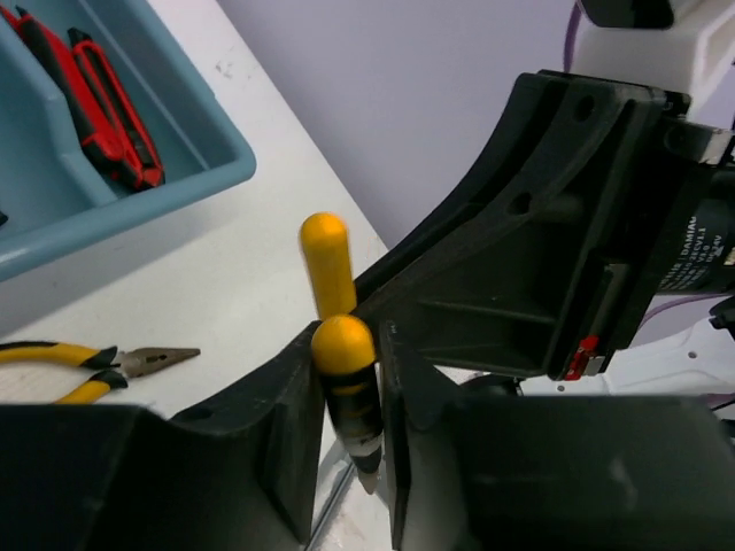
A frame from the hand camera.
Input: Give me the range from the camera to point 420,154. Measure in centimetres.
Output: 69.3 cm.
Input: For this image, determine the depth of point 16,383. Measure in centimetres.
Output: 28.1 cm.
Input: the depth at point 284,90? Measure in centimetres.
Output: 72.6 cm.
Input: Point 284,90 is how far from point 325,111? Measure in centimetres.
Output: 7.9 cm.
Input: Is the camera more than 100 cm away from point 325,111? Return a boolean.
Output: False
